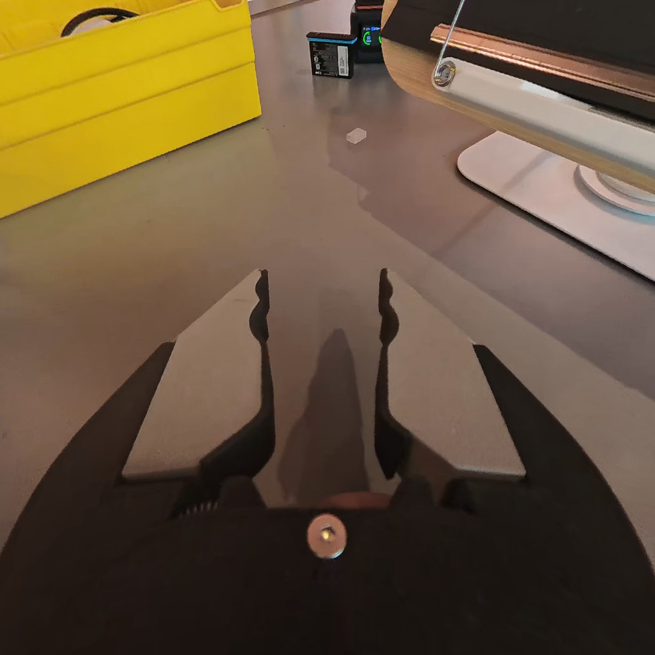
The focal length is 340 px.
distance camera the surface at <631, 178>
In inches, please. ~5.6 inches
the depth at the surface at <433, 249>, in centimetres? ~22.9 centimetres
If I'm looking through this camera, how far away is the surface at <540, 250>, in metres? ~0.221 metres
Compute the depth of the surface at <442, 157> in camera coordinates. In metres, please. ~0.281 metres
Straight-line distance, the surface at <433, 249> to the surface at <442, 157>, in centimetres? ~11.0 centimetres
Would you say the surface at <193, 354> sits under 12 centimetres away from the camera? yes
